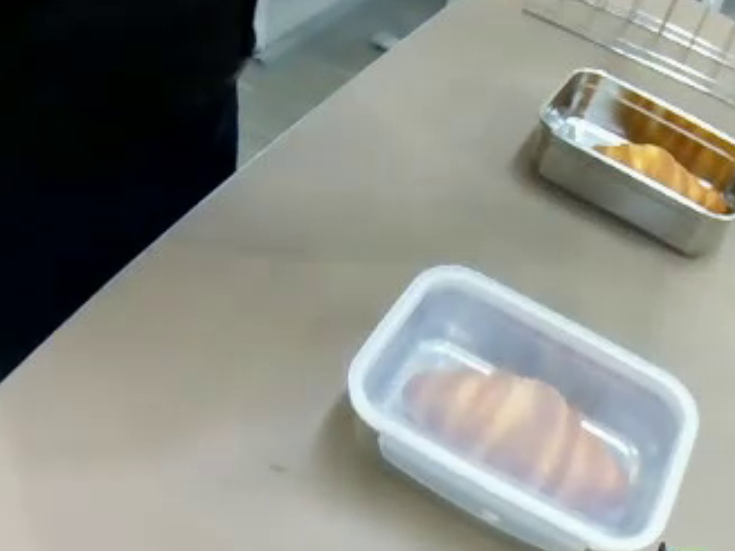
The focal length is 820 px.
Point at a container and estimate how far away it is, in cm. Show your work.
Pixel: (455, 320)
Edge pixels: (371, 338), (672, 499)
Size in pixels = sqrt((672 - 371)^2 + (499 - 338)^2) = 341 px
Physical size: about 19.3 cm
Depth = focal length * physical size / size in pixels = 820 * 19.3 / 341 = 46.4 cm
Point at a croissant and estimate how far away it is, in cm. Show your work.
Pixel: (511, 421)
Edge pixels: (420, 374), (627, 482)
Size in pixels = sqrt((627 - 420)^2 + (482 - 374)^2) = 233 px
Physical size: about 14.1 cm
Depth = focal length * physical size / size in pixels = 820 * 14.1 / 233 = 49.6 cm
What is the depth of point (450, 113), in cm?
70.1
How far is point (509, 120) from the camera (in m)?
0.712
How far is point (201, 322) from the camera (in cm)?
50.8
